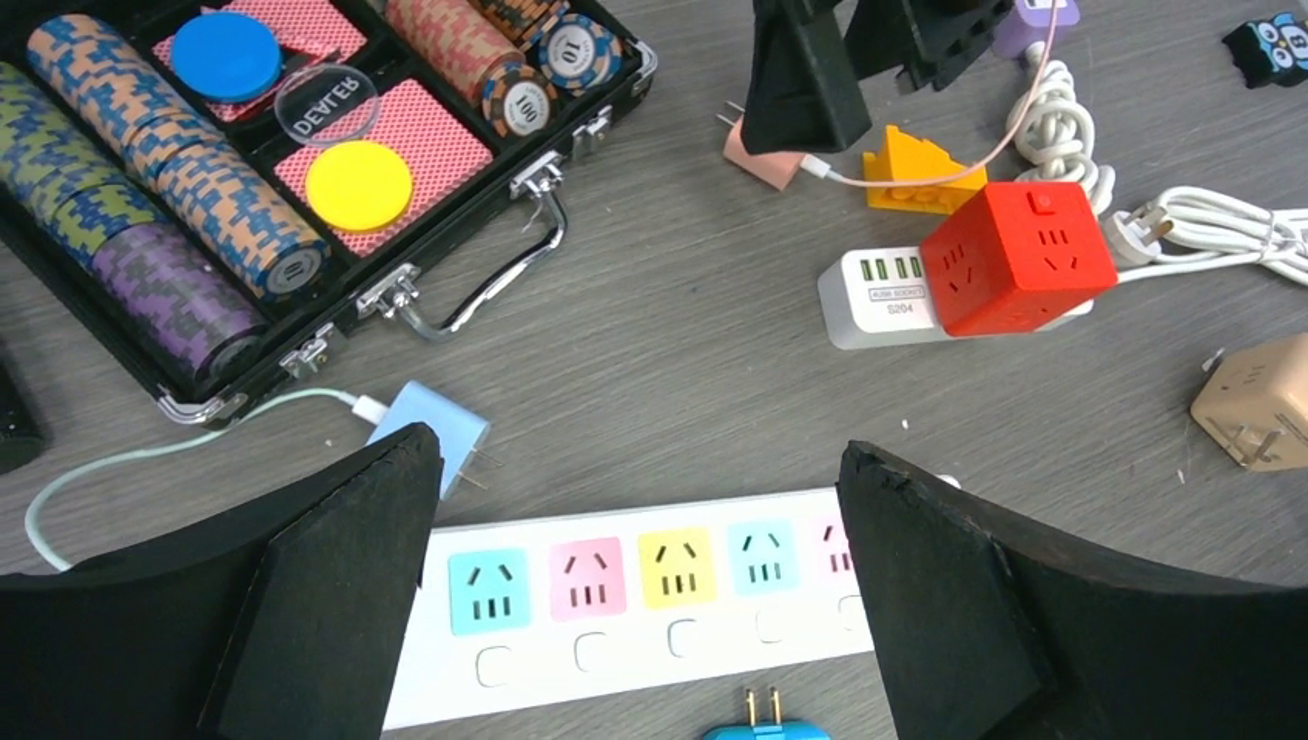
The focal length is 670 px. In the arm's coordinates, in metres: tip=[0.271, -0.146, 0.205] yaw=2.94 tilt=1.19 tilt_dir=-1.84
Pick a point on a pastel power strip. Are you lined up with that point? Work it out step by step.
Pastel power strip: at (574, 608)
Where the gripper would land if it went straight down: (580, 520)
Offset right in the image ≈ -0.002 m
Offset up in the image ≈ -0.037 m
Image right, in the arm's axes = (cos(yaw), sin(yaw)) = (cos(2.94), sin(2.94)) = (-0.980, 0.200)
Image up, in the arm's axes = (-sin(yaw), cos(yaw)) = (-0.200, -0.980)
Move = offset right × image right + offset up × image up = -0.002 × (-0.980, 0.200) + (-0.037) × (-0.200, -0.980) = (0.009, 0.036) m
Goal = tip + move = (0.271, -0.146) + (0.009, 0.036) = (0.280, -0.110) m
Distance to move = √(0.009² + 0.036²) = 0.037 m
Lined up (within 0.02 m)? 0.037 ≥ 0.02, so no
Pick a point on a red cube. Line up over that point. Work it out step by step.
Red cube: at (1015, 253)
Where the gripper would land if it went straight down: (580, 520)
Offset right in the image ≈ 0.196 m
Offset up in the image ≈ 0.121 m
Image right, in the arm's axes = (cos(yaw), sin(yaw)) = (cos(2.94), sin(2.94)) = (-0.980, 0.200)
Image up, in the arm's axes = (-sin(yaw), cos(yaw)) = (-0.200, -0.980)
Move = offset right × image right + offset up × image up = 0.196 × (-0.980, 0.200) + 0.121 × (-0.200, -0.980) = (-0.216, -0.079) m
Goal = tip + move = (0.271, -0.146) + (-0.216, -0.079) = (0.055, -0.225) m
Distance to move = √((-0.216)² + (-0.079)²) = 0.230 m
Already lined up (within 0.02 m)? 0.230 ≥ 0.02, so no
